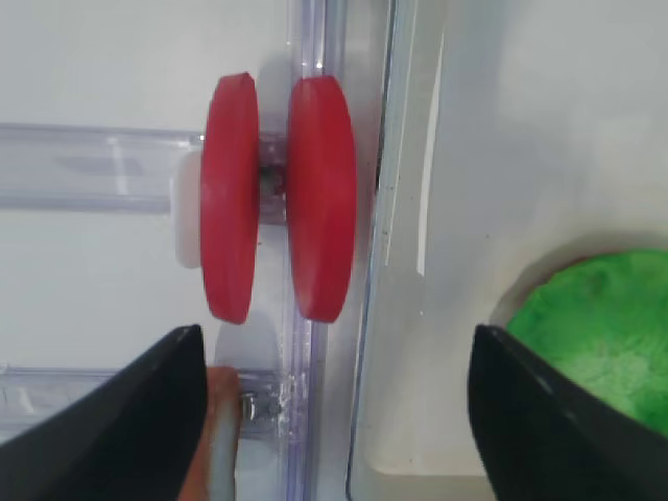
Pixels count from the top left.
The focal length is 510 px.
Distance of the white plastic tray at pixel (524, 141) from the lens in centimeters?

21.4 centimetres.

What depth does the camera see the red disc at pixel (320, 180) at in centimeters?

13.9 centimetres.

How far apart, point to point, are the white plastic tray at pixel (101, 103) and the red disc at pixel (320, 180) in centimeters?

11.5 centimetres.

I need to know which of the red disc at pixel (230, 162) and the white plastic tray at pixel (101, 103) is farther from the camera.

The white plastic tray.

